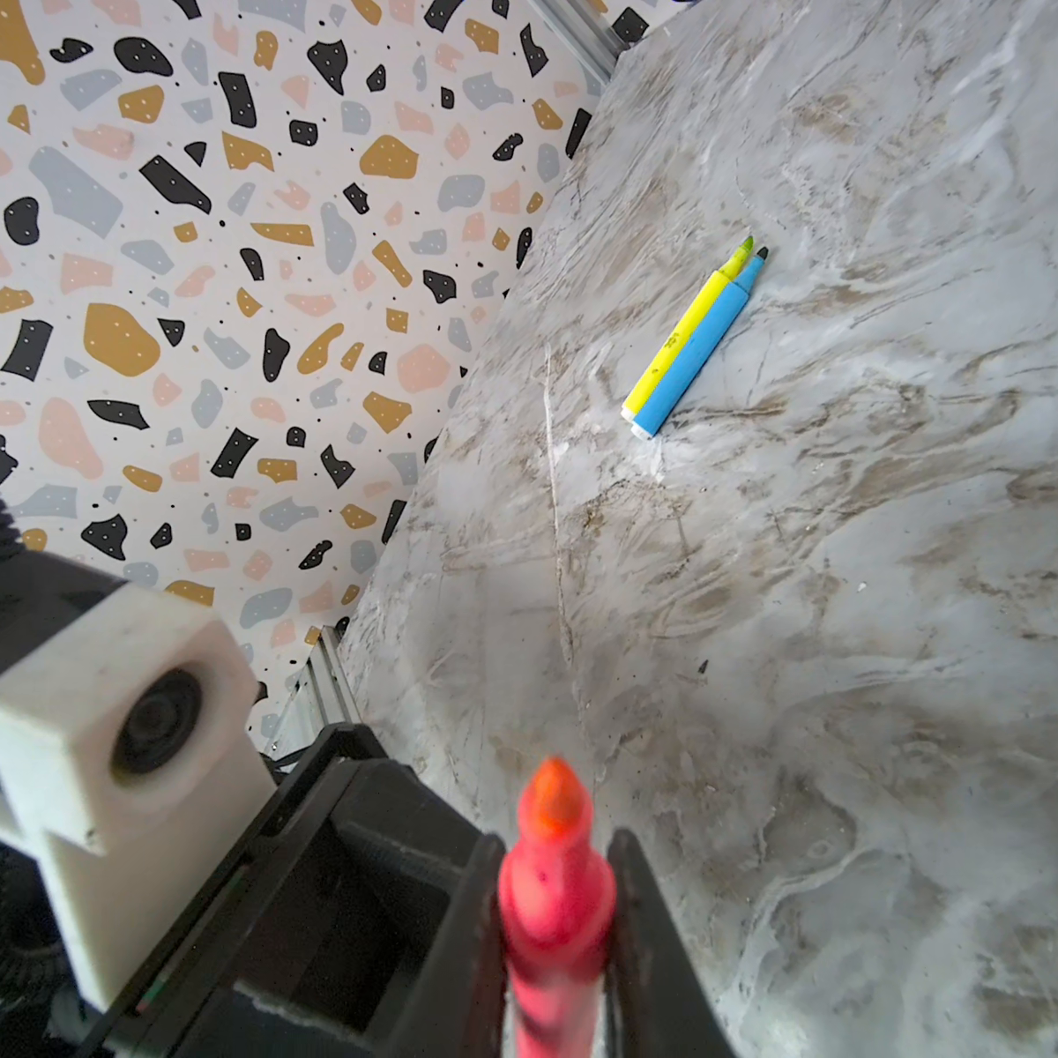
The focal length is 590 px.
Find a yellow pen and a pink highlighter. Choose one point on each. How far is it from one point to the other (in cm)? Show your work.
Yellow pen: pixel (725, 273), depth ≈ 35.6 cm
Pink highlighter: pixel (555, 875), depth ≈ 6.6 cm
Difference across the image ≈ 20.3 cm
Depth difference = 35.6 − 6.6 = 29.0 cm
Distance = √(difference across the image² + depth difference²) = √(20.3² + 29.0²) = 35.4 cm
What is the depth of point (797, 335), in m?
0.308
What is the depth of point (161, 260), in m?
0.574
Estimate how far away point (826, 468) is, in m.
0.266
